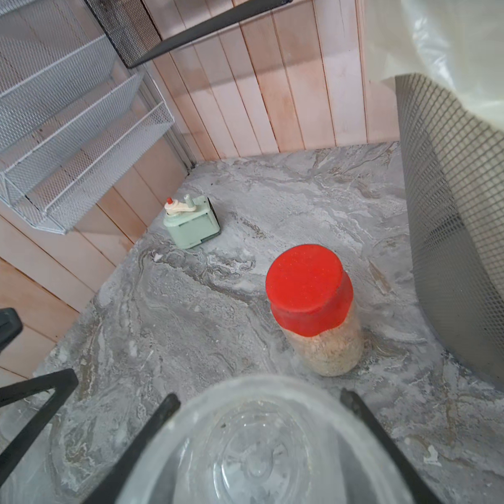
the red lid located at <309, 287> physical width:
6.4 centimeters
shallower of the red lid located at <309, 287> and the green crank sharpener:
The red lid
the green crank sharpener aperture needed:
8.8 centimeters
